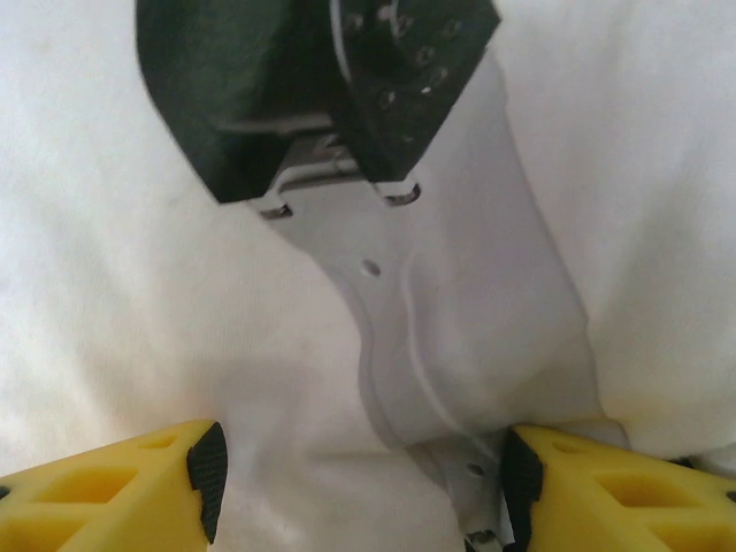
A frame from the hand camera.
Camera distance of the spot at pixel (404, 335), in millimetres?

82mm

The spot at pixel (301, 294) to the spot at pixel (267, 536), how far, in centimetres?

5.4cm

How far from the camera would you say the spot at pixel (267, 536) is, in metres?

0.096m

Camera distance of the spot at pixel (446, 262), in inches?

3.1in

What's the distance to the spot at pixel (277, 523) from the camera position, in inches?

3.8in

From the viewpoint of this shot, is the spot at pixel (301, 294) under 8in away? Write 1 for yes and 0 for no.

1

